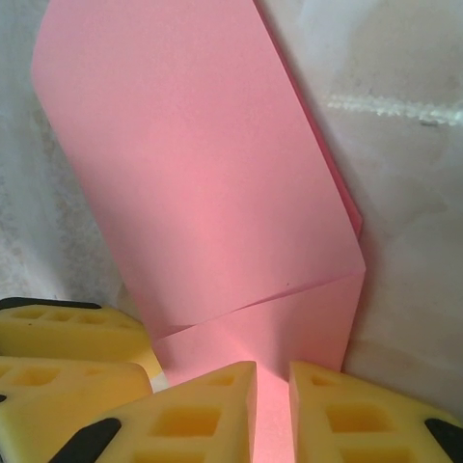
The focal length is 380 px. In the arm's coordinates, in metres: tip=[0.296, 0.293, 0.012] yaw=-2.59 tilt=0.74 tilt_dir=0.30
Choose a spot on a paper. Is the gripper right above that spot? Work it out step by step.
Paper: at (196, 174)
Going straight down, the gripper lands at: (279, 375)
Offset right in the picture: about -0.025 m
Offset up in the picture: about 0.048 m
Picture right, in the arm's axes = (cos(yaw), sin(yaw)) = (cos(-2.59), sin(-2.59)) = (-0.852, -0.524)
Picture up, in the arm's axes = (-sin(yaw), cos(yaw)) = (0.524, -0.852)
Move = offset right * picture right + offset up * picture up = -0.025 * (-0.852, -0.524) + 0.048 * (0.524, -0.852) = (0.046, -0.028) m
Target = tip + move = (0.296, 0.293) + (0.046, -0.028) = (0.342, 0.265) m
Distance to move = sqrt(0.046^2 + (-0.028)^2) = 0.054 m
Lined up (within 0.02 m)? 0.054 >= 0.02, so no
